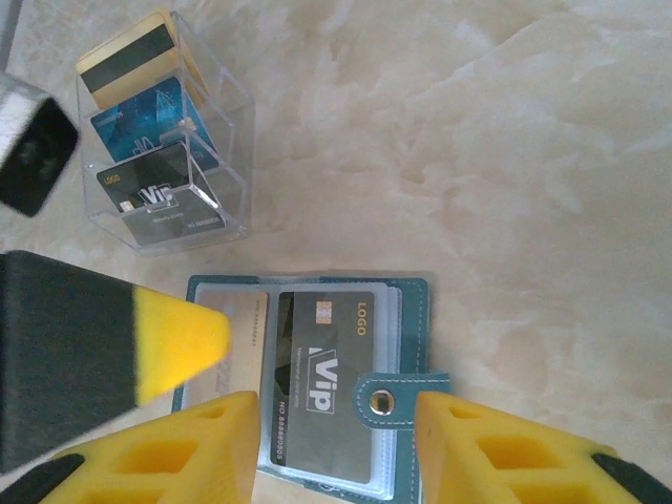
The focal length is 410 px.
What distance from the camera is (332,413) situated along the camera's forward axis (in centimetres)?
19.3

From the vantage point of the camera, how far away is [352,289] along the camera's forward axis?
200 mm

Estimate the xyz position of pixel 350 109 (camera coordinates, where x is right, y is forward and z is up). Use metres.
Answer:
(0.008, 0.234, 0.083)

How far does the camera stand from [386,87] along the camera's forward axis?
0.735 feet

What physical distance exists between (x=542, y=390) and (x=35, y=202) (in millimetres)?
220

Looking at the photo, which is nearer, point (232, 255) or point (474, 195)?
point (474, 195)

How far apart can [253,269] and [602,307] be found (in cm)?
17.8

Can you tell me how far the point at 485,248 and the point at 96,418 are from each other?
15.7 cm

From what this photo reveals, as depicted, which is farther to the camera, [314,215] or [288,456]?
[314,215]

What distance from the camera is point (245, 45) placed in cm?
29.1

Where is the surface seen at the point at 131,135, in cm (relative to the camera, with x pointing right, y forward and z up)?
(-13.0, 26.1, 7.7)

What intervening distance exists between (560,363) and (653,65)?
124 millimetres

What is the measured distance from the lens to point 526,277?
172 millimetres

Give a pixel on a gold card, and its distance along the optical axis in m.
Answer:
(131,58), 0.249 m

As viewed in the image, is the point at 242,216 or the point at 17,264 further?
the point at 242,216

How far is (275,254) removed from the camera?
0.242m

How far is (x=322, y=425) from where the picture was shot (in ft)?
0.638

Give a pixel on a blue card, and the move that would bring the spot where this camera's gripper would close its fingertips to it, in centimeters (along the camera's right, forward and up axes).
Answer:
(147, 121), offset (-11.6, 15.8, 11.8)

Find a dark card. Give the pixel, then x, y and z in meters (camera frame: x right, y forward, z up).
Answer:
(158, 189), at (-0.111, 0.256, 0.042)

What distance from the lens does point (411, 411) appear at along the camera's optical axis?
0.163 metres
